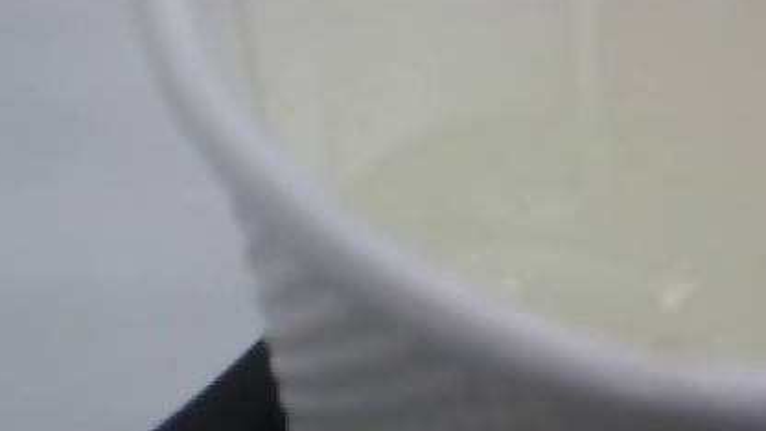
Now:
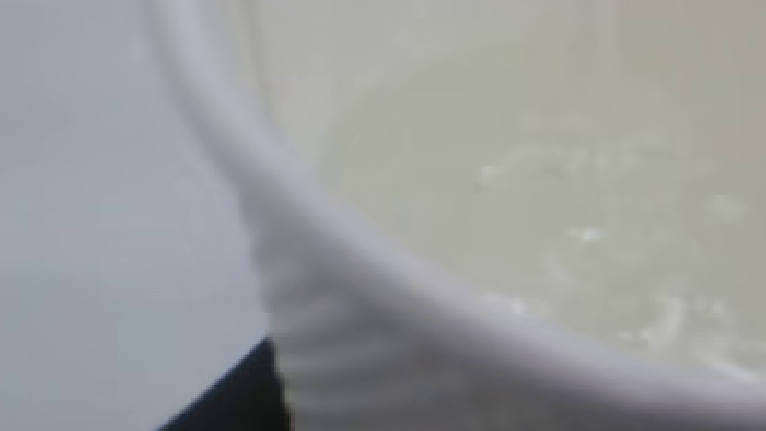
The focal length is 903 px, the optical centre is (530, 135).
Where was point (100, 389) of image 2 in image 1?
[78, 397]
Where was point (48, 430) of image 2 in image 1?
out of view
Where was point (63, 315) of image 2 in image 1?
[40, 323]
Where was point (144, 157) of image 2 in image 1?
[122, 162]
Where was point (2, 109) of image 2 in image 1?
out of view
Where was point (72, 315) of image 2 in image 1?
[49, 323]
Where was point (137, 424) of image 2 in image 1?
out of view
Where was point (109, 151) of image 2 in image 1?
[86, 157]
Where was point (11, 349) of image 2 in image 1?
out of view
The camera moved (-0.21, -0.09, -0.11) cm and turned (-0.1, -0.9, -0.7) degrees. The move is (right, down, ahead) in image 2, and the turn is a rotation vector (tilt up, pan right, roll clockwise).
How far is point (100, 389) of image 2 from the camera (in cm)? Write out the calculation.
Match in image 1: (78, 397)
Lens distortion: small
With the camera's turn undone = (78, 397) rotated by (0.1, 0.9, 0.7) degrees = (93, 388)
Shift in x = 93 - 100 = -7 px, too small to triangulate
Estimated depth ~ 30.6 cm
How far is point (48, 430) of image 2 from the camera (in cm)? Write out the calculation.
Match in image 1: out of view, so can't triangulate
Estimated depth ~ 29.2 cm
